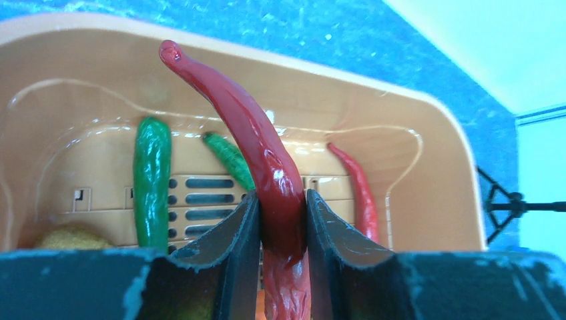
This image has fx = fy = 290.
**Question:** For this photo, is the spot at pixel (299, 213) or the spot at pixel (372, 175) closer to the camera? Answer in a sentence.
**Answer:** Checking the spot at pixel (299, 213) against the spot at pixel (372, 175), the one with less depth is the spot at pixel (299, 213).

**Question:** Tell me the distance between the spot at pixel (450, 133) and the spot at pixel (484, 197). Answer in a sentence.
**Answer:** The distance from the spot at pixel (450, 133) to the spot at pixel (484, 197) is 425 millimeters.

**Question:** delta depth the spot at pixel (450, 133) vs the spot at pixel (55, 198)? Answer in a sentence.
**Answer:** Depth-wise, the spot at pixel (450, 133) exceeds the spot at pixel (55, 198) by 58 millimeters.

